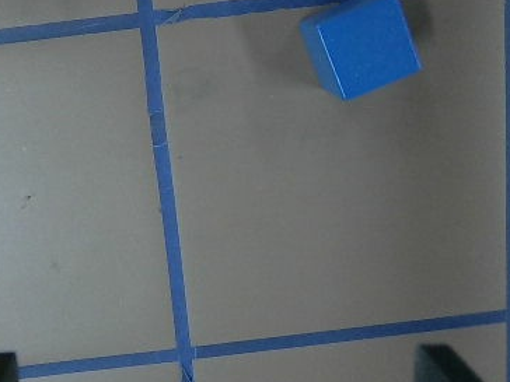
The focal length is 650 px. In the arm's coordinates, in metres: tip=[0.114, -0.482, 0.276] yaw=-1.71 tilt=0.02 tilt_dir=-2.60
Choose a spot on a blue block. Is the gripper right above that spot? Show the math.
Blue block: pixel (359, 41)
Where the gripper would land: (176, 160)
Error right in the image ~ 0.106 m
Error up in the image ~ 0.077 m
Image right, in the arm's axes = (cos(yaw), sin(yaw)) = (cos(-1.71), sin(-1.71)) = (-0.139, -0.990)
Image up, in the arm's axes = (-sin(yaw), cos(yaw)) = (0.990, -0.139)
Move = error right * image right + error up * image up = 0.106 * (-0.139, -0.990) + 0.077 * (0.990, -0.139) = (0.061, -0.116) m
New position = tip + move = (0.114, -0.482) + (0.061, -0.116) = (0.175, -0.598) m
Length of the move = sqrt(0.061**2 + (-0.116)**2) = 0.131 m
Lined up (within 0.02 m)? 0.131 >= 0.02, so no
